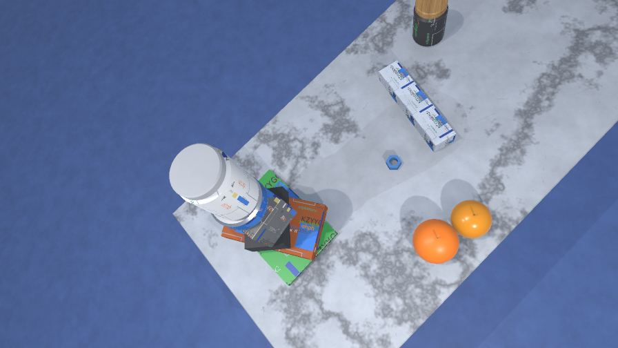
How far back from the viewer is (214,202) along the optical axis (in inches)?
17.54

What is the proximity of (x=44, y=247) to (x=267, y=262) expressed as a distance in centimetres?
150.1

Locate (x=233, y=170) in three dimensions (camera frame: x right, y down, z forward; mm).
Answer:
(-93, -4, 452)

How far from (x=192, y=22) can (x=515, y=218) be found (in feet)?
5.986

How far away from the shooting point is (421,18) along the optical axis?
28.48 inches

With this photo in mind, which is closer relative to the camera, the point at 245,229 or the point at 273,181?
the point at 245,229

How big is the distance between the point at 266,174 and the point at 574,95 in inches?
23.93

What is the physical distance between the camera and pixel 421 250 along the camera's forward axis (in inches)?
24.13

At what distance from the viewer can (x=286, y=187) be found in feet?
2.455

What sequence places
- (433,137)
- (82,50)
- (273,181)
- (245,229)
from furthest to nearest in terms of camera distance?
(82,50), (273,181), (433,137), (245,229)

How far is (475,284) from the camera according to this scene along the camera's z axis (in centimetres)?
123.1

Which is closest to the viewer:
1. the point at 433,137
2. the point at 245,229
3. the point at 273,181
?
the point at 245,229

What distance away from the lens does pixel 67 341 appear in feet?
4.948

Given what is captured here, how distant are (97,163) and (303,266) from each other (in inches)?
58.73

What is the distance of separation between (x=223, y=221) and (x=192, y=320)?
1.057 metres

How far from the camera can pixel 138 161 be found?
1718 millimetres

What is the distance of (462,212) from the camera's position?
615 mm

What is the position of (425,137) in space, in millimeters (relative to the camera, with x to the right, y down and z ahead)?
(226, -70, 715)

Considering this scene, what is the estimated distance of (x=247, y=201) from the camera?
501mm

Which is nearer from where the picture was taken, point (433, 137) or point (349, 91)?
point (433, 137)

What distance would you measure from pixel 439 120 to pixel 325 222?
0.947ft

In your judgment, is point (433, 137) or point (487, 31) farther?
point (487, 31)

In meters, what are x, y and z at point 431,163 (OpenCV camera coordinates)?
(0.236, -0.021, 0.711)
